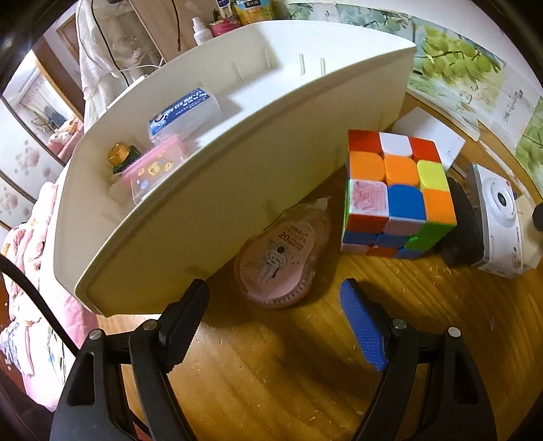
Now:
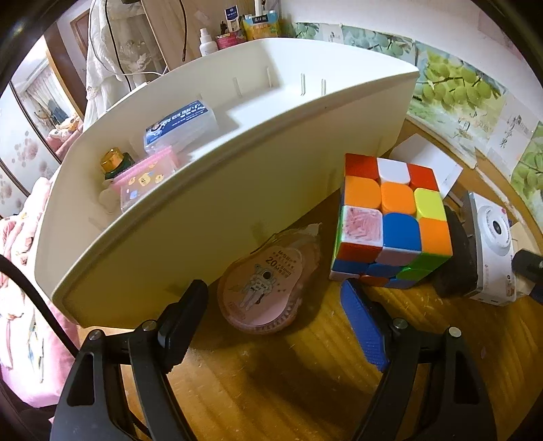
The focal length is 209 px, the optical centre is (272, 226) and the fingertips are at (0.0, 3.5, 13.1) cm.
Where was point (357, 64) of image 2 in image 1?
[354, 42]
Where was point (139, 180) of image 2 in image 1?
[148, 171]
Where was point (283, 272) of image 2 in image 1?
[296, 246]
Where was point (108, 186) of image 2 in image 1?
[118, 180]
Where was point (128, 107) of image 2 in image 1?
[128, 101]
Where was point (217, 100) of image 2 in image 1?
[218, 86]
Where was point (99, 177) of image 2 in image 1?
[107, 173]
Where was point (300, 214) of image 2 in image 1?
[308, 189]
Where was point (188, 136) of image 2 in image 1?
[193, 124]
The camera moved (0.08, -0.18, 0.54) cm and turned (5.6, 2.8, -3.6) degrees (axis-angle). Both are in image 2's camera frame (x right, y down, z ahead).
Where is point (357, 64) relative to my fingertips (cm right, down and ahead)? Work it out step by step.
Same point in image 1: (354, 42)
Lens distortion: too large to triangulate
Depth by eye ≈ 15.3 cm
Right of the camera ≈ 8.8 cm
Down from the camera ≈ -16.7 cm
Offset = (right, down, depth) − fingertips = (8.8, -16.7, 15.3) − (0.0, 3.5, 13.1) = (8.8, -20.2, 2.2) cm
Would closing now pinch that exact spot? no
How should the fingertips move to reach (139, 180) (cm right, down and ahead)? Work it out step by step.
Same point in image 1: (148, 171)
Lens distortion: too large to triangulate
Depth by eye ≈ 16.3 cm
Right of the camera ≈ -12.4 cm
Down from the camera ≈ -4.3 cm
Offset = (right, down, depth) − fingertips = (-12.4, -4.3, 16.3) − (0.0, 3.5, 13.1) = (-12.4, -7.8, 3.2) cm
Would closing now pinch that exact spot? no
